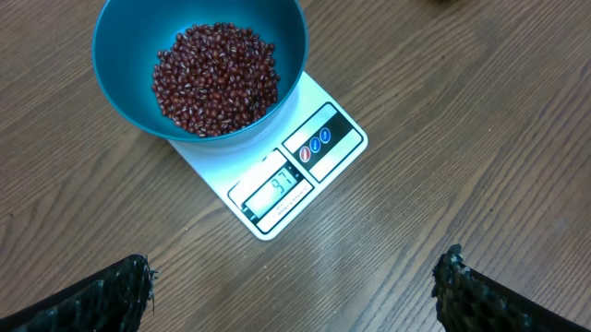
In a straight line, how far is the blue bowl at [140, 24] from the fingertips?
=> 10.9 in
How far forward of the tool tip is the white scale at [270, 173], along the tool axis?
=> 7.6 in
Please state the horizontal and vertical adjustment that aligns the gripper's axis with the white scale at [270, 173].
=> 1.0 in left / 2.5 in down
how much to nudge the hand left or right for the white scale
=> 1.0 in left
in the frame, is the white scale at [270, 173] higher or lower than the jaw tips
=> higher
